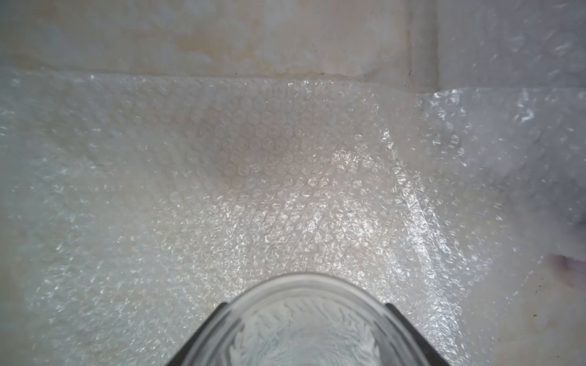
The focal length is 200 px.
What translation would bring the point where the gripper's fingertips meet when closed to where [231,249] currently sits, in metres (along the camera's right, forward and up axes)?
(-0.054, 0.078, 0.001)

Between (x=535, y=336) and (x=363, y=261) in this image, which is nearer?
(x=363, y=261)

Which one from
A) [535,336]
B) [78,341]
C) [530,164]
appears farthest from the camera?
[535,336]

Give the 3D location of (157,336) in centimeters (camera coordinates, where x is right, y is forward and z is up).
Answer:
(-12.0, 17.7, -12.2)

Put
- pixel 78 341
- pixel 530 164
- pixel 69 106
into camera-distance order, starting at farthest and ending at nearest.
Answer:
pixel 530 164
pixel 78 341
pixel 69 106

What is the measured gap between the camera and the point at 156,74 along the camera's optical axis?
0.14m

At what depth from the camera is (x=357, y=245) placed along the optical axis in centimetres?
19.0

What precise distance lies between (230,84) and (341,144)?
9.6 centimetres

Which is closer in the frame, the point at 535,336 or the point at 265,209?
the point at 265,209

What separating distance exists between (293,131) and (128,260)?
0.16 metres

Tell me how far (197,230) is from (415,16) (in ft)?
0.78

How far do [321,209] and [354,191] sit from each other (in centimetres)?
3.2

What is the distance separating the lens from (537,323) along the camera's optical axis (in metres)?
0.24

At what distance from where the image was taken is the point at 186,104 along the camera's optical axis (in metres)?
0.15

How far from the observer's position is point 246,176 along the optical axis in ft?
0.54

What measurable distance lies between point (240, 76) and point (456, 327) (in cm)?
32.2

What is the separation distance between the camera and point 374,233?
7.50 inches

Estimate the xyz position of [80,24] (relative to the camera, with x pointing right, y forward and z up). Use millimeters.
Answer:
(-140, 133, 99)

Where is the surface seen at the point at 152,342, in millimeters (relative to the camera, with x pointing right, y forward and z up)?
(-125, 178, -127)

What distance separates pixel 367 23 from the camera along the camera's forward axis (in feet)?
0.52

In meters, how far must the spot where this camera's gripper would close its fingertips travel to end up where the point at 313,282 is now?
0.10

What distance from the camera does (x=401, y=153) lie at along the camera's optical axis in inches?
7.07

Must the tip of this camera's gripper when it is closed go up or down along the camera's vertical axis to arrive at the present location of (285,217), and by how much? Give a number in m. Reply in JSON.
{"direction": "up", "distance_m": 0.026}

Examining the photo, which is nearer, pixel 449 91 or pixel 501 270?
pixel 449 91

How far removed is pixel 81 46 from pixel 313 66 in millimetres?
157

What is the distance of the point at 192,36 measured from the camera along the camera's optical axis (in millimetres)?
143

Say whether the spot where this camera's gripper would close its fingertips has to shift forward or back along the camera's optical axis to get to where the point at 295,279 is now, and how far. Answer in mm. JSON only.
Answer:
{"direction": "forward", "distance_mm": 89}
